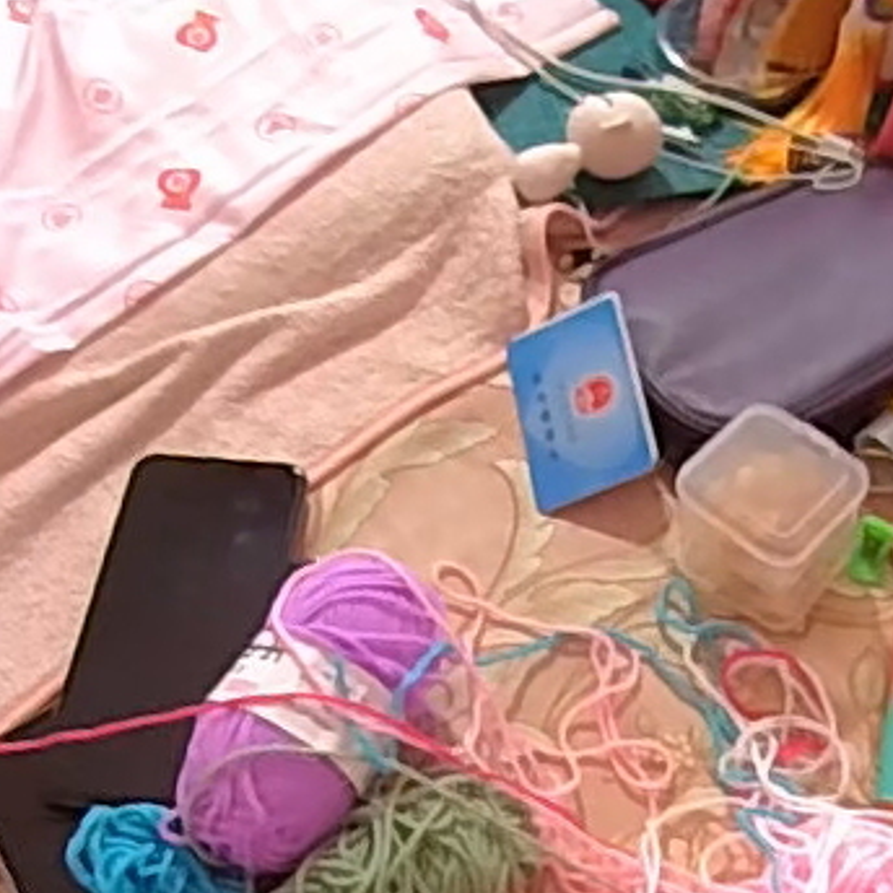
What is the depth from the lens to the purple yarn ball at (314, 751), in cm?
51.3
